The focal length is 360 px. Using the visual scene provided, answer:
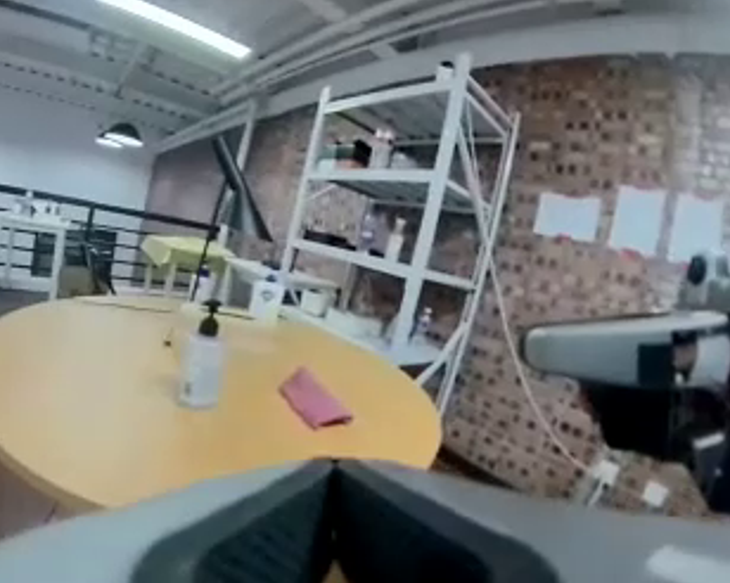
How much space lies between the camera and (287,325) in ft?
3.647

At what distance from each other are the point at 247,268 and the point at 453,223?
1.456 meters

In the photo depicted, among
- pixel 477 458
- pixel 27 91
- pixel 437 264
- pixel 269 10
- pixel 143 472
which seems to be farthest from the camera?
pixel 27 91

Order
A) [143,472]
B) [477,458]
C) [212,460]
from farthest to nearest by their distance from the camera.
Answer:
[477,458], [212,460], [143,472]

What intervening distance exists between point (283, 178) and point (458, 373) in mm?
2394

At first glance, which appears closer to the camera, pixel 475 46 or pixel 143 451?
pixel 143 451

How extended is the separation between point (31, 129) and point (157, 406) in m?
5.869

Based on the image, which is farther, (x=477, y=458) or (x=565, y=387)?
(x=477, y=458)

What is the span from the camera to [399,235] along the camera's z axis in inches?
64.69

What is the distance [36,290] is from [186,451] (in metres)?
3.507

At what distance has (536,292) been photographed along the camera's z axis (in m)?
1.677

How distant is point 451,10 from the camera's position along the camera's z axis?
173.0 cm

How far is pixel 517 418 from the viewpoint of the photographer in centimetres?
166.4

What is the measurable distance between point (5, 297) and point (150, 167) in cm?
349.7

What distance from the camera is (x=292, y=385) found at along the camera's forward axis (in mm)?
641

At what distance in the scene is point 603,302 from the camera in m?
1.467

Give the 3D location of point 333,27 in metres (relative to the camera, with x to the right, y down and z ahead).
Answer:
(-0.182, -1.874, 2.171)

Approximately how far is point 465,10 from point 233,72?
8.274ft

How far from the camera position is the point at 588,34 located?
1.510m

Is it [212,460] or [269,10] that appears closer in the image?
[212,460]

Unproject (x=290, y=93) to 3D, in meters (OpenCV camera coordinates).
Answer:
(-0.738, -2.069, 3.359)

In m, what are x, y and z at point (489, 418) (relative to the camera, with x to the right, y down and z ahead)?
(0.644, 0.646, 1.760)

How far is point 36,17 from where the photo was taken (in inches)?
79.21
